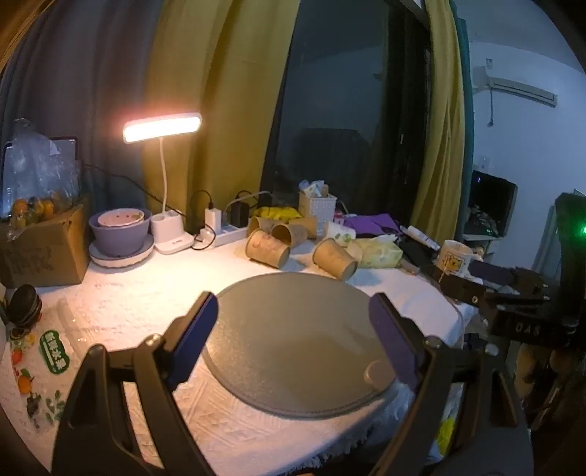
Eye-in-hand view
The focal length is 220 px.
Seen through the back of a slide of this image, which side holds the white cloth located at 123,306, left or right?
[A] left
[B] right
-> B
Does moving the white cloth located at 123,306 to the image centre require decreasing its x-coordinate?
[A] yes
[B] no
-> B
